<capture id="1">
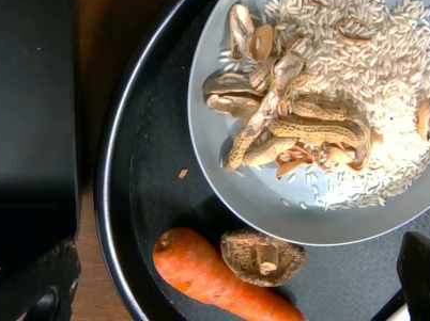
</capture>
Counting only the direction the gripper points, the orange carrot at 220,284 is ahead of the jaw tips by 79 mm.
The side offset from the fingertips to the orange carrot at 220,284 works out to 13 mm to the left.
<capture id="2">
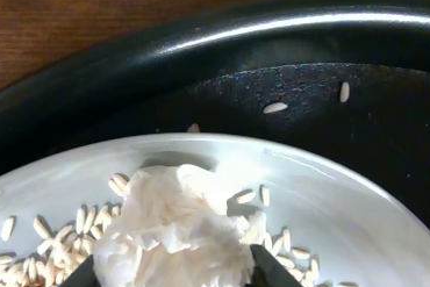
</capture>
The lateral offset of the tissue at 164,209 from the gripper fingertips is 4 mm to the left.
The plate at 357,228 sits 54 mm from the gripper's fingertips.
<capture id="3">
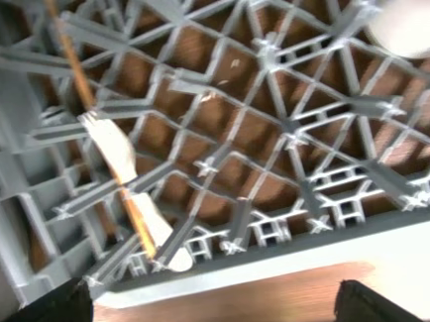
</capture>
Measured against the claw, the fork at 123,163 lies left.
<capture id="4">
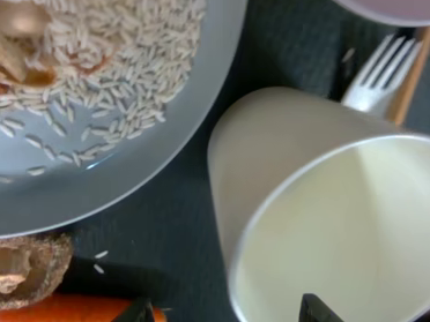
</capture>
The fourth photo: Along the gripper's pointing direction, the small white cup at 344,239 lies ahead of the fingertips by 50 mm.
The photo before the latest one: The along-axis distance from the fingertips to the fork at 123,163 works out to 173 mm.
